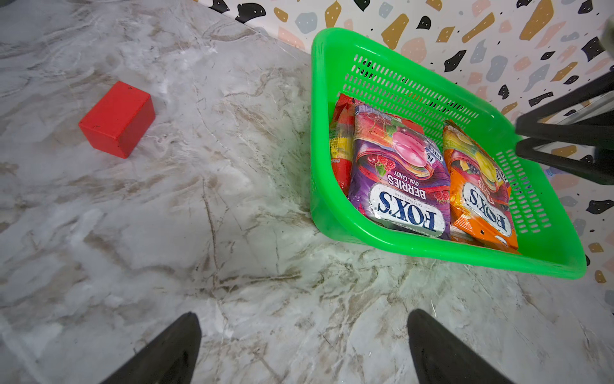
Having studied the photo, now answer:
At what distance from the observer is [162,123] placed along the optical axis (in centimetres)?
22.9

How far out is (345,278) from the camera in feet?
0.772

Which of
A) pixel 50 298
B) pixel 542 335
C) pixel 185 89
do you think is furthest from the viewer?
pixel 542 335

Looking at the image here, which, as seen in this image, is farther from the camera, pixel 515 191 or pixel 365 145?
pixel 515 191

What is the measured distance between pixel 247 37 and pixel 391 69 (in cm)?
22.6

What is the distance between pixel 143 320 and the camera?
0.159 meters

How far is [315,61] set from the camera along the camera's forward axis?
21.2cm

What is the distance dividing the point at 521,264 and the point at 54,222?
402 mm

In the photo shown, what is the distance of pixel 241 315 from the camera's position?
185 millimetres

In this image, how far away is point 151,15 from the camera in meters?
0.284

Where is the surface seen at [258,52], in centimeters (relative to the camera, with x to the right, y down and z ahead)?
(-7.0, -21.5, 33.6)

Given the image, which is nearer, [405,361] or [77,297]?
[77,297]

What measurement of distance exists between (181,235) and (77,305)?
7.6 centimetres

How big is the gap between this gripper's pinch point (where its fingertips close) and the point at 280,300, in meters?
0.114

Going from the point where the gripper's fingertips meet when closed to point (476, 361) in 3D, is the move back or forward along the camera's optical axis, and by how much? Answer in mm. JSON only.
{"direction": "back", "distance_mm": 31}

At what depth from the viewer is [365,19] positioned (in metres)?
0.376

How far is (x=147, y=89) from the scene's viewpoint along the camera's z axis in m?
0.239

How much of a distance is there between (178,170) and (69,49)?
0.168 meters

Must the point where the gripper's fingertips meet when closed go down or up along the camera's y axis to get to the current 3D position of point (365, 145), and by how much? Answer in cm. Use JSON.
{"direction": "up", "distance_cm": 10.0}

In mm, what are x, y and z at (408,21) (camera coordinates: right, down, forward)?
(184, -293, 378)

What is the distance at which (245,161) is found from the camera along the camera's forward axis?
0.248 m

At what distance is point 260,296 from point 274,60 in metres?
0.325

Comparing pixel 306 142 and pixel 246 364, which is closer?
pixel 246 364

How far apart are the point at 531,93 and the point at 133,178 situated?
0.786 metres

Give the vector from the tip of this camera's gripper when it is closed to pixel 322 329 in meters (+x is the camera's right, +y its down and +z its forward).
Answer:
(0.018, 0.064, 0.109)

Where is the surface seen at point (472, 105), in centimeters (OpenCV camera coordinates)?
(26.7, -14.0, 34.0)

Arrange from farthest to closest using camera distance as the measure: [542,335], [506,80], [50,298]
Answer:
[506,80], [542,335], [50,298]
